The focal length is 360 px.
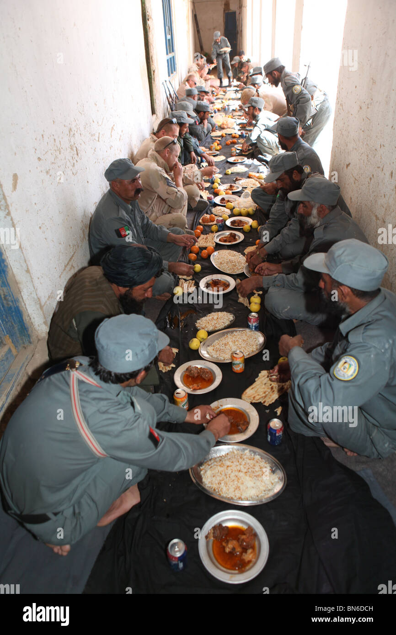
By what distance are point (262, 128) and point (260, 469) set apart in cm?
811

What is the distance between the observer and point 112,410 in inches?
73.7

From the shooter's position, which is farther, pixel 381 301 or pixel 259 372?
pixel 259 372

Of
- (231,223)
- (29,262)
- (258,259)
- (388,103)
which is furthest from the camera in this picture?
(231,223)

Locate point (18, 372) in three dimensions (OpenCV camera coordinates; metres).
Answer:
(-1.42, 0.43, 2.87)

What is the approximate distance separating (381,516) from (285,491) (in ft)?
1.94

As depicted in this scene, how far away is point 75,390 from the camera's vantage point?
6.02 ft

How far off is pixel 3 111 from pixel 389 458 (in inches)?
145

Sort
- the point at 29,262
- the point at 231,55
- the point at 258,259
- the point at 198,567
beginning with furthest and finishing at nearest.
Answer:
the point at 231,55 → the point at 258,259 → the point at 29,262 → the point at 198,567

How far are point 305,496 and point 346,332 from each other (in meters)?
1.14

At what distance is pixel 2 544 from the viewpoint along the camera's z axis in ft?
7.59

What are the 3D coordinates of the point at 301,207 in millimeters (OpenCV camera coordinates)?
(1130, -1205, 3965)

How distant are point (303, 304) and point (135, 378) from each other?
2413 mm

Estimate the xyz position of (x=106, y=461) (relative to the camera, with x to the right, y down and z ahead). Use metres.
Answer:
(-0.56, 0.89, 2.24)

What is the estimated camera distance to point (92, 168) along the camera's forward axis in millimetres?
4484

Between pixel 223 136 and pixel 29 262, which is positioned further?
pixel 223 136

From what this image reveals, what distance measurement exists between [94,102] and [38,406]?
14.0 ft

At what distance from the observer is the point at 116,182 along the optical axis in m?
4.08

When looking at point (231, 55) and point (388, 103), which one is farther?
point (231, 55)

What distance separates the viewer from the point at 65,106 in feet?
12.1

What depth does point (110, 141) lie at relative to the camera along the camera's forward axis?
210 inches

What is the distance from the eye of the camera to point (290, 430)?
2844mm

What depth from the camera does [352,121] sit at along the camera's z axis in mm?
4859
